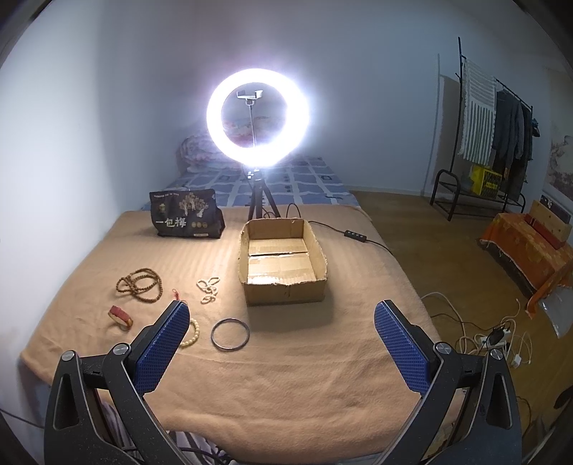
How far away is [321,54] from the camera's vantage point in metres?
1.28

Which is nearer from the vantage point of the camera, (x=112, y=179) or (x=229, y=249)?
(x=229, y=249)

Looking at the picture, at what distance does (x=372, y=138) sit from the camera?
1.66 metres

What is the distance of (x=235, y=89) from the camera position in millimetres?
462

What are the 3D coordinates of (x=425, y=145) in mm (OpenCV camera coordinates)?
(1375, -891, 1647)

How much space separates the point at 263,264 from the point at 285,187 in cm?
60.6

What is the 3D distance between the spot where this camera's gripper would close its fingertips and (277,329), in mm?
282

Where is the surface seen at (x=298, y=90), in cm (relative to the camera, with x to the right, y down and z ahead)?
(3.8, -35.2, 44.1)

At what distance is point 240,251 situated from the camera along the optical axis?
485mm

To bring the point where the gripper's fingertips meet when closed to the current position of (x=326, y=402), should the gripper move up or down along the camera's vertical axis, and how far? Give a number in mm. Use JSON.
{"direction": "down", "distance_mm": 210}

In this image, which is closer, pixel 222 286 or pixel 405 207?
pixel 222 286

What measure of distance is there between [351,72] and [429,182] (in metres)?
1.32

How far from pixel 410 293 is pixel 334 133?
158.3cm

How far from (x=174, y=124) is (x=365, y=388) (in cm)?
149.8

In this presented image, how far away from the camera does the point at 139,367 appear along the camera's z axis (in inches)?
2.27

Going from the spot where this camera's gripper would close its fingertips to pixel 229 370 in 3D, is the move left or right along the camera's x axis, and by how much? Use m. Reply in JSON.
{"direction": "left", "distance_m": 0.086}

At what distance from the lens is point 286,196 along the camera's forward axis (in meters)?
0.96

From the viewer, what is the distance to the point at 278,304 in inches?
16.77

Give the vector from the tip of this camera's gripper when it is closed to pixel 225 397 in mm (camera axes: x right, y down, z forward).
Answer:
(-86, 206, 133)

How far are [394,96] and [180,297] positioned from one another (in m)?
2.06

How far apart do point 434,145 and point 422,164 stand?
0.25 m

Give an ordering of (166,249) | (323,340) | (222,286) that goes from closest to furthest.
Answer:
1. (323,340)
2. (222,286)
3. (166,249)

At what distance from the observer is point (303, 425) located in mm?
227

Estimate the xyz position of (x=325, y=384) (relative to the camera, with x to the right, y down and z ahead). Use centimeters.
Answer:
(6.8, 22.9, 28.4)

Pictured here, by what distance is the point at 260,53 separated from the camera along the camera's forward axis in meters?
1.25

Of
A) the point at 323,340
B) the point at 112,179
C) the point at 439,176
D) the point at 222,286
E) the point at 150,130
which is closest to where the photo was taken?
the point at 323,340

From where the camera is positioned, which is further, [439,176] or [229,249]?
[439,176]
